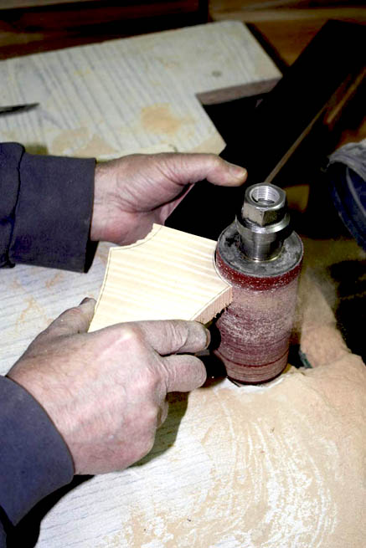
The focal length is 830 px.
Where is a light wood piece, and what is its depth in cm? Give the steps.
Location: (162, 281)
Edges: (100, 294), (215, 269)
Size in pixels = √((215 - 100)² + (294 - 269)²) = 118 px
True size ≈ 9.4 cm
Depth = focal length × true size / size in pixels = 830 × 9.4 / 118 = 66.1 cm
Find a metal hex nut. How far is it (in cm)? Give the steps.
Location: (264, 204)
Edges: (241, 212), (285, 197)
Size in pixels = √((285 - 241)² + (212 - 197)²) = 46 px
True size ≈ 3.4 cm
Depth = focal length × true size / size in pixels = 830 × 3.4 / 46 = 61.3 cm
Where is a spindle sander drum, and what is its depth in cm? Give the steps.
Location: (259, 285)
Edges: (252, 382), (265, 183)
Size in pixels = √((265 - 252)² + (382 - 183)²) = 199 px
True size ≈ 15.3 cm
Depth = focal length × true size / size in pixels = 830 × 15.3 / 199 = 63.8 cm
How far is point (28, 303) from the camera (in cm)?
78.7
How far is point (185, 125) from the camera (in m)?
0.95
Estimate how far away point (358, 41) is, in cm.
90.5
